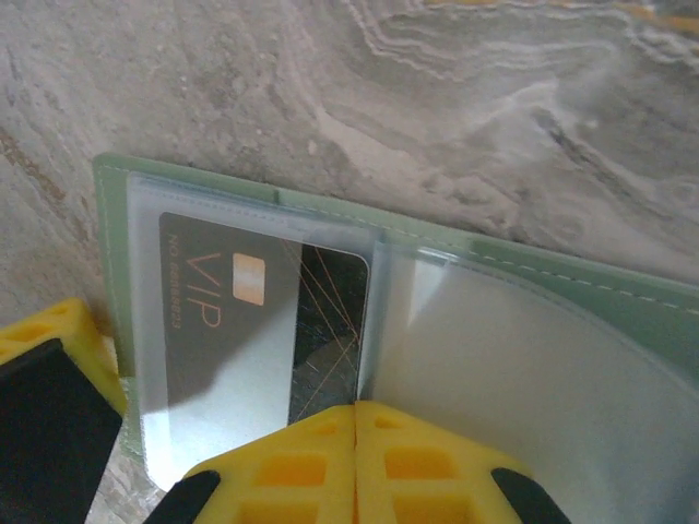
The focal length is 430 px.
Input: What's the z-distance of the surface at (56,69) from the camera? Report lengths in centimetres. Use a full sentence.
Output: The surface at (56,69) lies at roughly 12.8 centimetres from the camera.
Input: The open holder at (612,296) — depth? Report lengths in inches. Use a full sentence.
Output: The open holder at (612,296) is at a depth of 2.8 inches.
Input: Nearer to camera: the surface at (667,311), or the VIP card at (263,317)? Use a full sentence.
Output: Comparing the surface at (667,311) with the VIP card at (263,317), the nearer to the camera is the surface at (667,311).
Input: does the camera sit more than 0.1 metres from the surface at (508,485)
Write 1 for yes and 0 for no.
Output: 0
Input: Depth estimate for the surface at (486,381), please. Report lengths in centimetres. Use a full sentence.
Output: The surface at (486,381) is at a depth of 8.5 centimetres.
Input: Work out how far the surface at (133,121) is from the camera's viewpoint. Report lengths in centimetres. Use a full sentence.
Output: From the lens, the surface at (133,121) is about 11.7 centimetres away.
